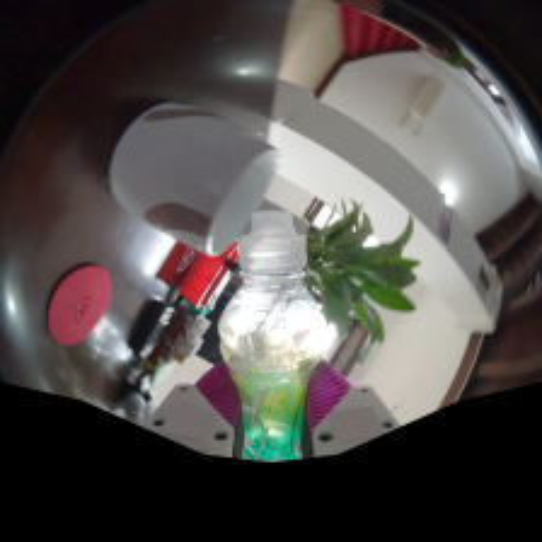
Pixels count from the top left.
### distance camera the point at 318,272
Roughly 52 centimetres

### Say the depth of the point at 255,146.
Roughly 10 centimetres

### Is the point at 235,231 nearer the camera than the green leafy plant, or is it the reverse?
The point at 235,231

